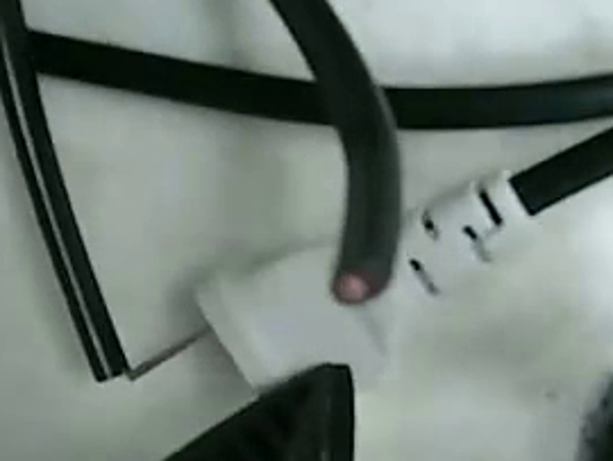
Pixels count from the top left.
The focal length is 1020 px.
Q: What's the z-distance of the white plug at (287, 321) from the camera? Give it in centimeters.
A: 13.0cm
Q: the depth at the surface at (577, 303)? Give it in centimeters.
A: 12.3cm
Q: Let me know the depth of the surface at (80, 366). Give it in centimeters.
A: 14.0cm
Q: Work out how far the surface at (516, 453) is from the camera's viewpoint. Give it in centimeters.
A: 12.9cm
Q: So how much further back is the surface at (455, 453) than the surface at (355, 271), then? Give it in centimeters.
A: 2.6cm
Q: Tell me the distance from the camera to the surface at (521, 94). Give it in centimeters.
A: 11.6cm
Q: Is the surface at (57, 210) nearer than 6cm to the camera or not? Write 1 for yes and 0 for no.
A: 0
